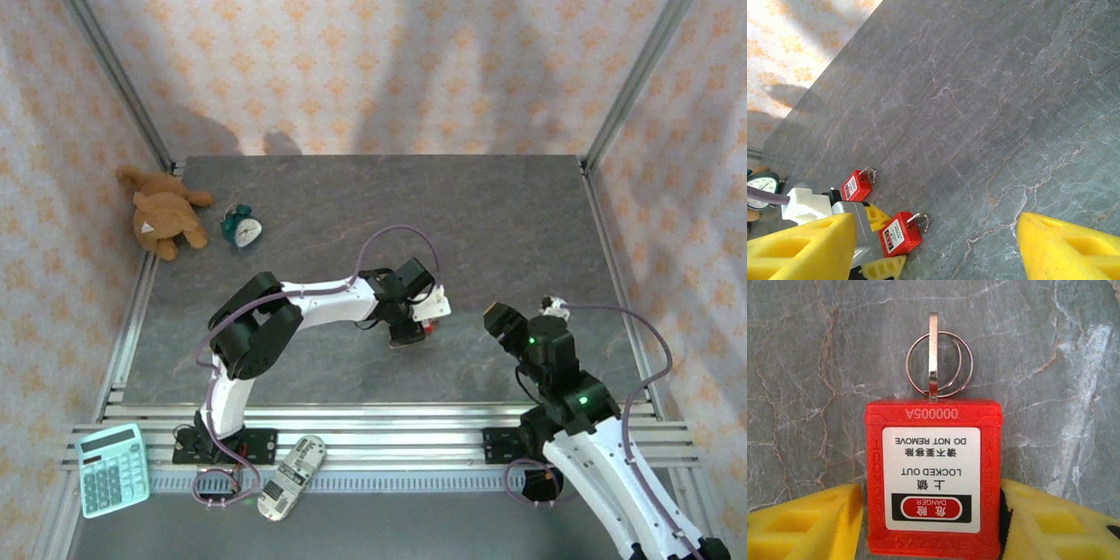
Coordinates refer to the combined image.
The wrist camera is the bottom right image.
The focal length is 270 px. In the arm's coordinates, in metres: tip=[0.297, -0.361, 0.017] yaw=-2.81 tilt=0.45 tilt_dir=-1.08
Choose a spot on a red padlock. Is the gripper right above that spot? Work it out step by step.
Red padlock: pixel (932, 476)
Going straight down, the gripper lands at: (923, 496)
Gap right in the picture ≈ 0.005 m
Gap up in the picture ≈ 0.012 m
Picture right, in the arm's axes = (cos(yaw), sin(yaw)) = (cos(-2.81), sin(-2.81)) = (-0.946, -0.326)
Picture up, in the arm's axes = (-sin(yaw), cos(yaw)) = (0.326, -0.946)
Move = gap right × picture right + gap up × picture up = 0.005 × (-0.946, -0.326) + 0.012 × (0.326, -0.946) = (-0.001, -0.013) m
New position = tip + move = (0.297, -0.361) + (-0.001, -0.013) = (0.296, -0.374) m
Length of the move = √((-0.001)² + (-0.013)²) = 0.013 m
Lined up (within 0.02 m)? 0.013 < 0.02, so yes
